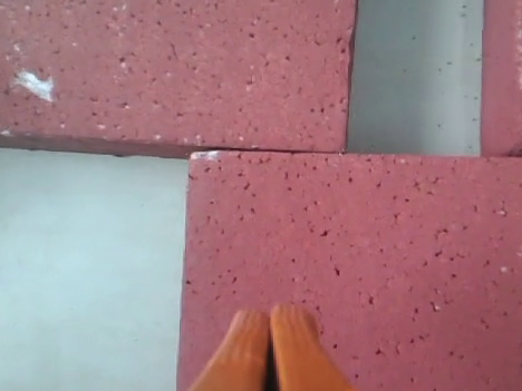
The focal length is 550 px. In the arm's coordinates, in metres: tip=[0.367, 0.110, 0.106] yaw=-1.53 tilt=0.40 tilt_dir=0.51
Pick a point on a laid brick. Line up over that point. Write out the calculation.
Laid brick: at (466, 282)
Spot straight below the gripper: (308, 292)
Gap right in the image: about 0.053 m
Gap up in the image: about 0.006 m
Image right, in the arm's axes = (cos(yaw), sin(yaw)) = (cos(-1.53), sin(-1.53)) = (0.041, -0.999)
Image up, in the arm's axes = (-sin(yaw), cos(yaw)) = (0.999, 0.041)
Move = gap right * image right + gap up * image up = 0.053 * (0.041, -0.999) + 0.006 * (0.999, 0.041) = (0.008, -0.053) m
New position = tip + move = (0.367, 0.110) + (0.008, -0.053) = (0.375, 0.057) m
Distance to move = sqrt(0.008^2 + (-0.053)^2) = 0.054 m
Lined up to begin with (within 0.02 m)? 0.054 >= 0.02, so no
